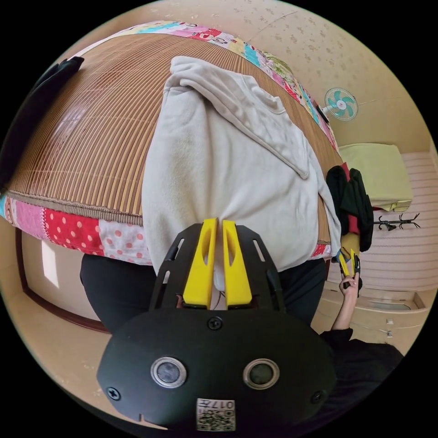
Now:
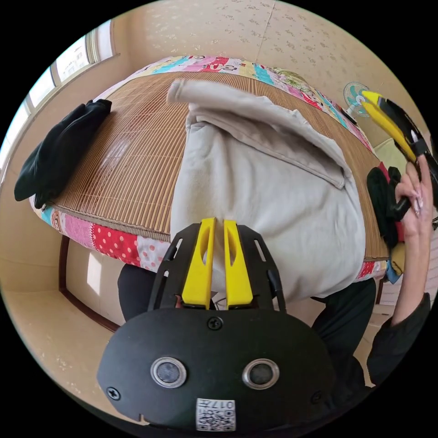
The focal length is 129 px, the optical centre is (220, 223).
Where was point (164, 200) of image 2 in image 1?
[130, 174]
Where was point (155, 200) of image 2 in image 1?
[120, 172]
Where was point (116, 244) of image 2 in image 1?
[73, 232]
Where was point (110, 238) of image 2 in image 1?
[65, 225]
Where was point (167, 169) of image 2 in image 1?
[136, 134]
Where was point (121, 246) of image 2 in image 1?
[79, 234]
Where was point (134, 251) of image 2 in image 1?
[96, 239]
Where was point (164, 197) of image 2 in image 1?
[132, 170]
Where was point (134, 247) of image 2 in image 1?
[95, 234]
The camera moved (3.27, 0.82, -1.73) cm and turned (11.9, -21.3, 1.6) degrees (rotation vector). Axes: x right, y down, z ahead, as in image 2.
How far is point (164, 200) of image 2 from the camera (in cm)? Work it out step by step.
Same point in image 1: (130, 174)
Lens distortion: too large to triangulate
Estimated depth ≈ 19.0 cm
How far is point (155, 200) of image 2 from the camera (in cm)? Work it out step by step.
Same point in image 1: (120, 172)
Lens distortion: too large to triangulate
Estimated depth ≈ 18.9 cm
